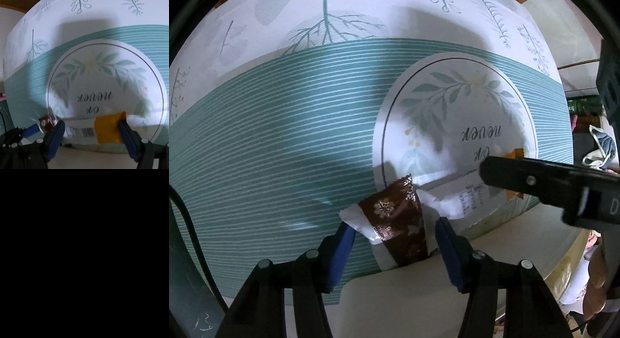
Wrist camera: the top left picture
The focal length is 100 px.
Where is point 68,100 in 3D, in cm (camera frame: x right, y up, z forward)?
(-2.7, -2.6, 15.1)

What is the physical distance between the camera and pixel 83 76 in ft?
0.443

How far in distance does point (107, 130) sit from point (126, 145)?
43 millimetres

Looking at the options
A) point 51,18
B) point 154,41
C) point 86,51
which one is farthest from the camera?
point 51,18

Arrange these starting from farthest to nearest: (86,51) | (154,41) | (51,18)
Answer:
(51,18)
(86,51)
(154,41)

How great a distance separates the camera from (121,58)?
11.1 centimetres

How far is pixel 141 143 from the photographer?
62 mm

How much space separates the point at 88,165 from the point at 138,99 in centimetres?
11.9

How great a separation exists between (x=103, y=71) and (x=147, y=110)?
3.04 inches

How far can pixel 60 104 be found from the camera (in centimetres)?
15.9

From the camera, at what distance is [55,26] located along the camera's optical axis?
15.2 cm

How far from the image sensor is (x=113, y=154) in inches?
4.69

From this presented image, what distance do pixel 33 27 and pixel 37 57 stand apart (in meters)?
0.096

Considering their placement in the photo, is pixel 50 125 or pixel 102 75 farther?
pixel 50 125

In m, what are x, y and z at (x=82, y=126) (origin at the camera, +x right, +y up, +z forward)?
(-0.004, -0.065, 0.140)

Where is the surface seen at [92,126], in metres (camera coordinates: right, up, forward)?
(0.011, -0.062, 0.131)

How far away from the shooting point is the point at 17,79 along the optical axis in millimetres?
227

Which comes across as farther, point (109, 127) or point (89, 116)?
point (89, 116)

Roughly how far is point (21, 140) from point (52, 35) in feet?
0.693

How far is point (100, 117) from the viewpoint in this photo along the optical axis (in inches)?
5.04

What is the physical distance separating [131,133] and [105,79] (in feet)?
0.241

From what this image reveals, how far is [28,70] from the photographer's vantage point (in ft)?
0.637

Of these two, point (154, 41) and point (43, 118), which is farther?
point (43, 118)
